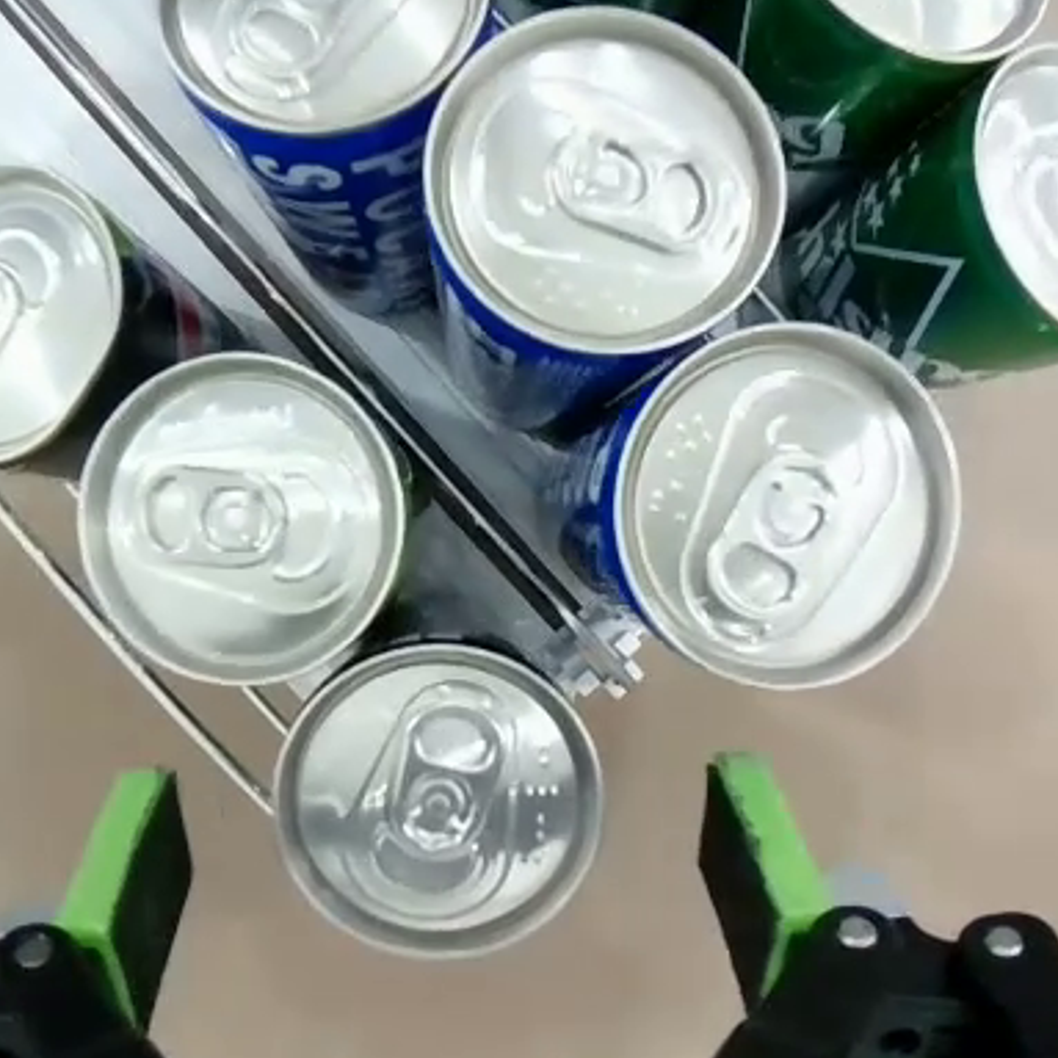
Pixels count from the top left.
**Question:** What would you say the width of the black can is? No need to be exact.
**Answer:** 5 centimeters

